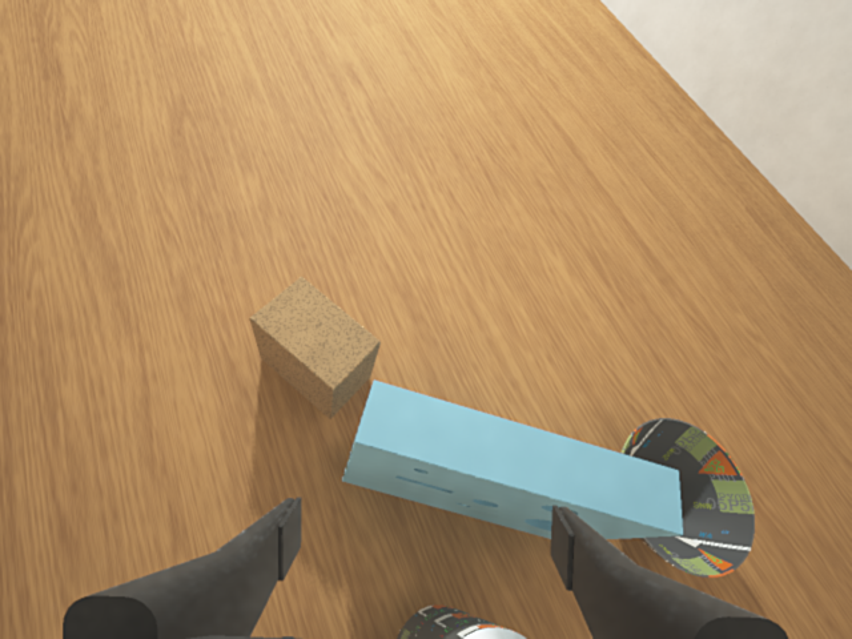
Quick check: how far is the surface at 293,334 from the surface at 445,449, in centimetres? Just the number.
14.2
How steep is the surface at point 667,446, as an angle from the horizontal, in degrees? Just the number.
60
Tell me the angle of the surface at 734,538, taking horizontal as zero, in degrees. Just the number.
64
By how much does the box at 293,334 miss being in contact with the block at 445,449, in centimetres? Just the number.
2.5
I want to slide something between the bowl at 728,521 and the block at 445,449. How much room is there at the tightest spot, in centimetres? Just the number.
1.7
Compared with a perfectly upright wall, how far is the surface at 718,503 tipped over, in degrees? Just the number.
29
